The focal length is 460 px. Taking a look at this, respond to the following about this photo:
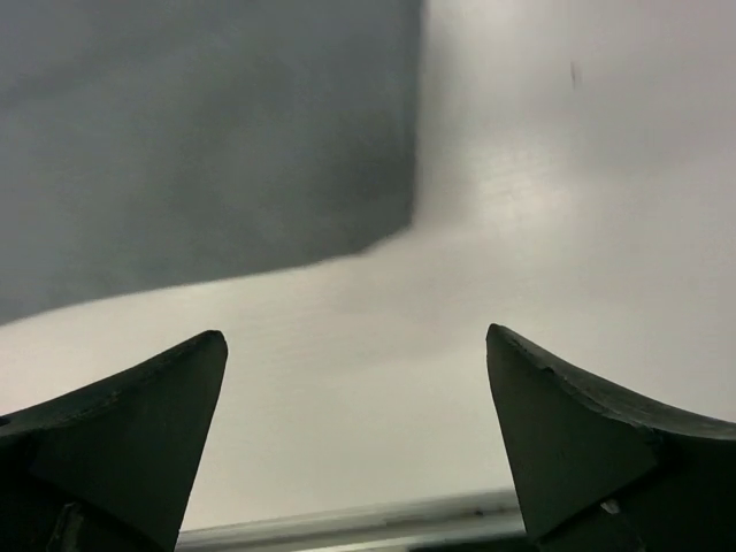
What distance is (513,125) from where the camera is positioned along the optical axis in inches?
7.34

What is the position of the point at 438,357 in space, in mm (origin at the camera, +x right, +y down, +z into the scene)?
(37, 42, 247)

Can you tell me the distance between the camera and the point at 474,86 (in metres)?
0.179

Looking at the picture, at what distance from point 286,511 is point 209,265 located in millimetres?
195

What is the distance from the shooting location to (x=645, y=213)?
0.206m

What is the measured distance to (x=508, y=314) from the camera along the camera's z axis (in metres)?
0.233

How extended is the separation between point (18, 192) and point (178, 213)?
0.070m

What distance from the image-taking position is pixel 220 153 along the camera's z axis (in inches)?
7.54

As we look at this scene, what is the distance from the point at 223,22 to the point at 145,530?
16.5 centimetres

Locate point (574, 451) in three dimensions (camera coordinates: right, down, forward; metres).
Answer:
(0.039, 0.033, 0.085)

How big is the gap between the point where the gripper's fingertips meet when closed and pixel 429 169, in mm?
86

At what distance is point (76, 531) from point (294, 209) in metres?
0.149

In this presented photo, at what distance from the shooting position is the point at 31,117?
0.600 feet

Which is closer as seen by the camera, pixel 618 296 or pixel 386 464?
pixel 618 296

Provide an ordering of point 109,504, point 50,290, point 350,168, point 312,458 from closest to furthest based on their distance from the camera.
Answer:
point 109,504 < point 350,168 < point 50,290 < point 312,458

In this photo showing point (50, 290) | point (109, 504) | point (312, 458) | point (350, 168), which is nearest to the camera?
point (109, 504)

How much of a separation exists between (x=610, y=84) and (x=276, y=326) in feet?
0.609

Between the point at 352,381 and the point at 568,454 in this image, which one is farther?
the point at 352,381

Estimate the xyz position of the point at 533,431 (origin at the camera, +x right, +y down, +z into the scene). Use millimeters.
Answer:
(39, 36, 107)

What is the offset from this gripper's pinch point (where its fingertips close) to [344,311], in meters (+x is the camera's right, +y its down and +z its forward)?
(-0.008, -0.003, 0.083)

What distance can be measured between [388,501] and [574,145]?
0.822 feet

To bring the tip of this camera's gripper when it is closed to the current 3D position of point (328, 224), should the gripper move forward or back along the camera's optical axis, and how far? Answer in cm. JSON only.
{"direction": "forward", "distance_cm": 5.8}

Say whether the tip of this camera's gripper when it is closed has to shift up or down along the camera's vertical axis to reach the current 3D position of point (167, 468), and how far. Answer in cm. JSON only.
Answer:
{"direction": "down", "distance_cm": 2.5}

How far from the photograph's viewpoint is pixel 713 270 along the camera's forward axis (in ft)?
0.722

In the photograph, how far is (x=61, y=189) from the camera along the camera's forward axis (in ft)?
0.650

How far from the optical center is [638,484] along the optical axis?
0.212ft

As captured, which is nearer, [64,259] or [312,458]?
[64,259]
